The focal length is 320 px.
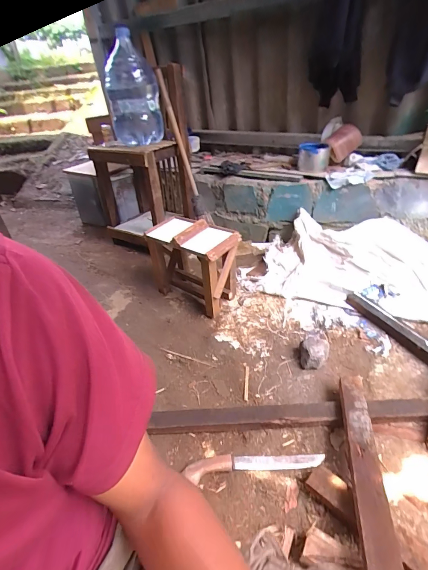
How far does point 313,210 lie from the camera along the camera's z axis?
1613 millimetres

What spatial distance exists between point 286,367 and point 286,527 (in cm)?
44.5

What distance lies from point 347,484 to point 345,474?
1.46 inches

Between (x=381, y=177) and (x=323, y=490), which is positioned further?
(x=381, y=177)

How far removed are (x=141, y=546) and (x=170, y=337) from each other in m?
0.98

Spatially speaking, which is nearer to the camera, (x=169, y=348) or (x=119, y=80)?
(x=169, y=348)

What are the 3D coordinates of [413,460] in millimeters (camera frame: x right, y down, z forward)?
(498, 440, 799)

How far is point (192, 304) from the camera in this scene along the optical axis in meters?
1.39

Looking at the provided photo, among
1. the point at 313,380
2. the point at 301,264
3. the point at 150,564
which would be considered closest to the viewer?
the point at 150,564

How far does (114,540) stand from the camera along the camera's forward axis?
332 millimetres

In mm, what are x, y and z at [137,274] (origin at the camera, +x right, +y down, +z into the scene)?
(-411, -56, 1710)

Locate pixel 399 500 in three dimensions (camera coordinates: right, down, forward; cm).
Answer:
(42.0, 49.1, 72.5)

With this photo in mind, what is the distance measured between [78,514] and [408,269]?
139.0 centimetres

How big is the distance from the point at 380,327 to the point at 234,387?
58.2cm

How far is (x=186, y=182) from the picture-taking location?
166.9 centimetres

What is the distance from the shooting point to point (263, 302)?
136.1 cm

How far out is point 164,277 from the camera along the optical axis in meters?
1.53

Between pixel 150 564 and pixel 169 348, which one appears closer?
pixel 150 564

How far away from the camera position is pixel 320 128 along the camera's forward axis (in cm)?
197.9

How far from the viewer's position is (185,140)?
1783 millimetres

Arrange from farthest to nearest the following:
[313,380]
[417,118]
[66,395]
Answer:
[417,118]
[313,380]
[66,395]

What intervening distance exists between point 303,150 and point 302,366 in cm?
104.9

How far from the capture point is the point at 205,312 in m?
1.35
